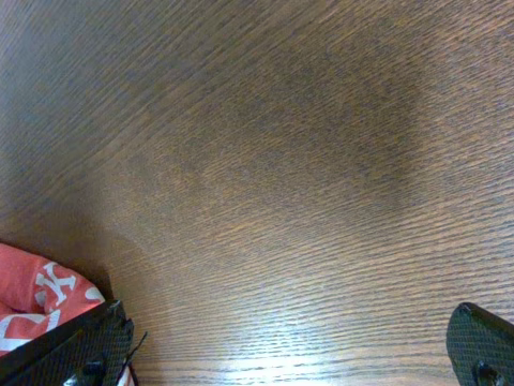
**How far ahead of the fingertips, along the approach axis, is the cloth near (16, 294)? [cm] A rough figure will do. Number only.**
14

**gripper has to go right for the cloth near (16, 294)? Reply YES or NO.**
NO

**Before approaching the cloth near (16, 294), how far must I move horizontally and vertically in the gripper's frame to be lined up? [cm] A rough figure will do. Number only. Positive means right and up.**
[-22, -12]

